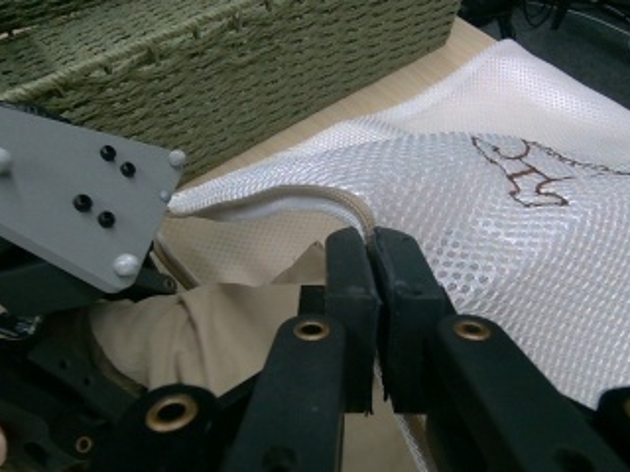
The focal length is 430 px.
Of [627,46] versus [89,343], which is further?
[627,46]

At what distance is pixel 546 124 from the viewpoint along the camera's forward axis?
35.9 centimetres

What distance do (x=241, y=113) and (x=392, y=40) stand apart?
6.17 inches

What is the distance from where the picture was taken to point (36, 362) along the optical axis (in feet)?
0.465

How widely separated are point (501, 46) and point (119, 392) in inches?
16.85

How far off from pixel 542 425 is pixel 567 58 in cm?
173.5

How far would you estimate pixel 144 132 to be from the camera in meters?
0.276

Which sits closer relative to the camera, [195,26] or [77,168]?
[77,168]

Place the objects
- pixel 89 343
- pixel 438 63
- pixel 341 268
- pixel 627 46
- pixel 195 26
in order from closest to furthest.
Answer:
pixel 341 268 → pixel 89 343 → pixel 195 26 → pixel 438 63 → pixel 627 46

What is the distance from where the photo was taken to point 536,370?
0.197 feet

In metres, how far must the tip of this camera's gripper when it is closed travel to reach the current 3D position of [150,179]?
0.072

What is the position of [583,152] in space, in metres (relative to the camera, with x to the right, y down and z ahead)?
(0.222, -0.069, 0.343)

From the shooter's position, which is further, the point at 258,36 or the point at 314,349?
the point at 258,36

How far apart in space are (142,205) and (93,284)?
2.8 centimetres

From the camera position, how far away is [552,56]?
4.698ft

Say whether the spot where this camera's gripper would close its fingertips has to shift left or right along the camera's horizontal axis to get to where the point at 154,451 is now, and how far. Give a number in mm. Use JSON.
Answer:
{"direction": "left", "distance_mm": 32}

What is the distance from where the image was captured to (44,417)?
141mm

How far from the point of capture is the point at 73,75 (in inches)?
8.72

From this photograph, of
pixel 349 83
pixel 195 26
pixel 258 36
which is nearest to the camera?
pixel 195 26

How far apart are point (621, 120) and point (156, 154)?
38.2 centimetres

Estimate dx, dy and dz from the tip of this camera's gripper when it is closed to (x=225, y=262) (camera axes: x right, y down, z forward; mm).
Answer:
(-72, 11, 176)

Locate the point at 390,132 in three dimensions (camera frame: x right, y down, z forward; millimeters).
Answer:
(62, -84, 348)

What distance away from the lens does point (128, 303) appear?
0.180 m

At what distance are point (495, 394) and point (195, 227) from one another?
0.267m

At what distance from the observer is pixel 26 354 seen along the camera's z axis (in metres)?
0.141

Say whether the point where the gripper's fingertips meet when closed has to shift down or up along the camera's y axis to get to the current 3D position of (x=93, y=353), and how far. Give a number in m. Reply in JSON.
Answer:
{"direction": "down", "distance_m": 0.039}

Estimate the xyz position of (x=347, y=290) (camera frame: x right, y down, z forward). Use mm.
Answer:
(6, 10, 80)
